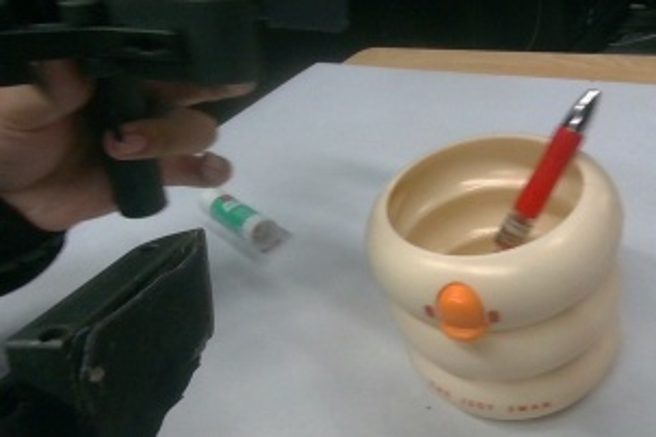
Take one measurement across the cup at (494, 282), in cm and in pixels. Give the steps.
Actual size ≈ 12.4 cm
Opposite edges: (494, 135), (494, 418)
Size in pixels = 418 − 135 = 283 px
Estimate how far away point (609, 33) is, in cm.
184.4
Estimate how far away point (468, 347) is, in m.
0.175
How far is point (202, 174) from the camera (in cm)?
26.5
